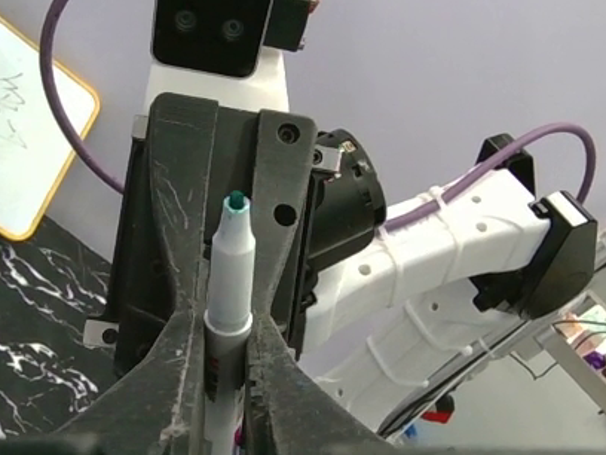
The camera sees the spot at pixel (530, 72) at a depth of 78.9 centimetres.
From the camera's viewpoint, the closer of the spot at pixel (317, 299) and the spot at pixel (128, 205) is the spot at pixel (128, 205).
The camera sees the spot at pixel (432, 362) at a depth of 53.5 centimetres.
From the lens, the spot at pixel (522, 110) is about 80.8 centimetres away.
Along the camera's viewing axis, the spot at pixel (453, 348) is 52.2 centimetres out.
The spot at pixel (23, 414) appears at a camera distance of 50.0 centimetres.
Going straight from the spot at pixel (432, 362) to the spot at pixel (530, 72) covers 41.9 centimetres.
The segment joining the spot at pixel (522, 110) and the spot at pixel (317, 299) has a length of 53.9 centimetres.
